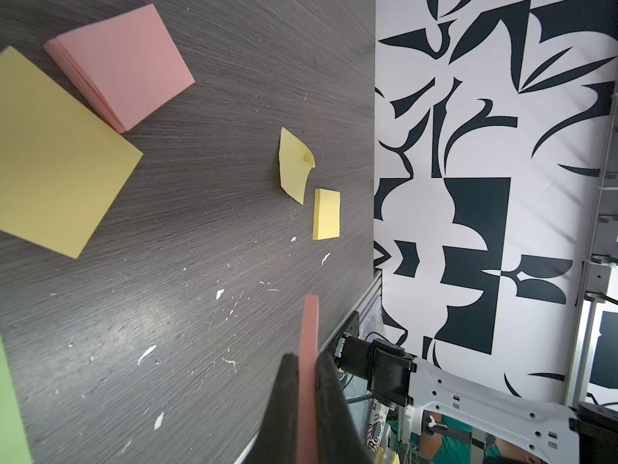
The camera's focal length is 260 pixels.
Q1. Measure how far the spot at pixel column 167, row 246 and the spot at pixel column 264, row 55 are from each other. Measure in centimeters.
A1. approximately 22 cm

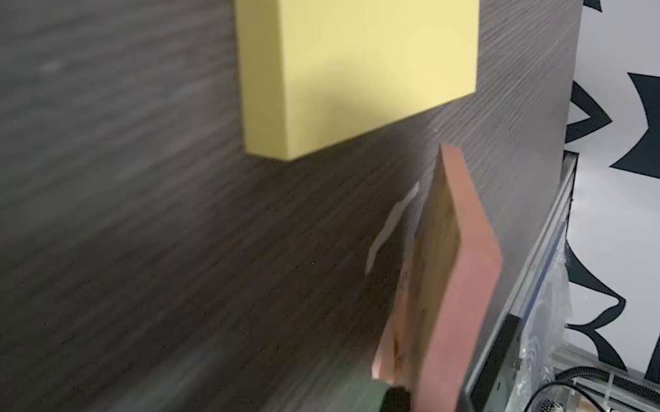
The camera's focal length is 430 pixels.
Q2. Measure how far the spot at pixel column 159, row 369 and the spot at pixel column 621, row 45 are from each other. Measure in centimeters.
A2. approximately 44 cm

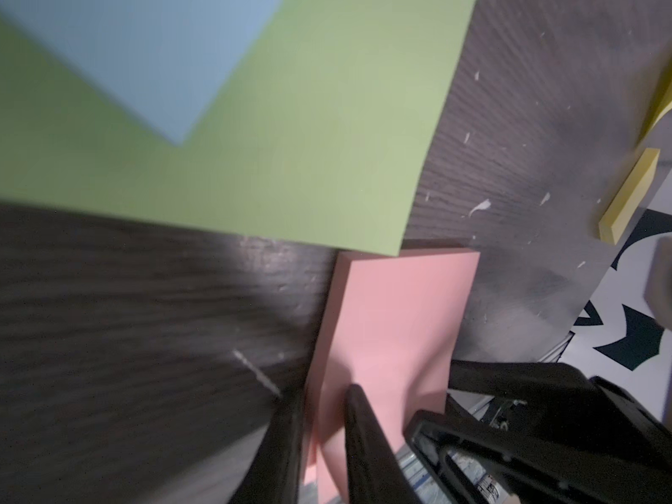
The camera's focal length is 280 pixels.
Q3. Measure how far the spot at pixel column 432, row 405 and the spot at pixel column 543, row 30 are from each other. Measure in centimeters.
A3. approximately 14 cm

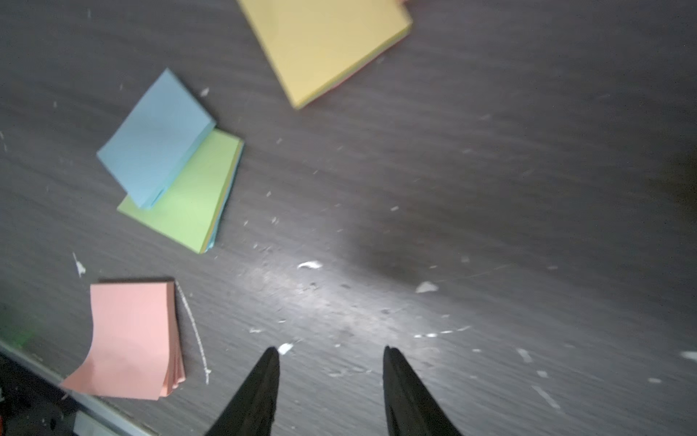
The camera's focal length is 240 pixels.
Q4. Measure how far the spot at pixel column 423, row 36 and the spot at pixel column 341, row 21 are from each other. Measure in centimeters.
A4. approximately 5 cm

